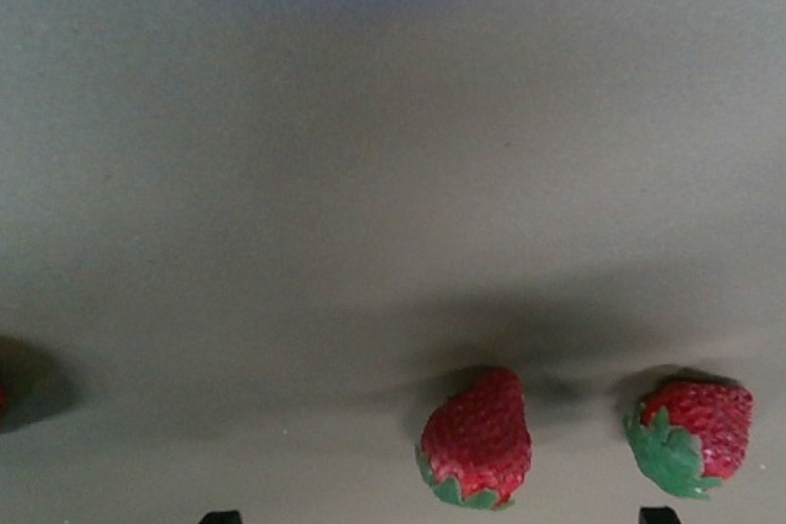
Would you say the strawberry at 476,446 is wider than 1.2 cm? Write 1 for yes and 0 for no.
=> 1
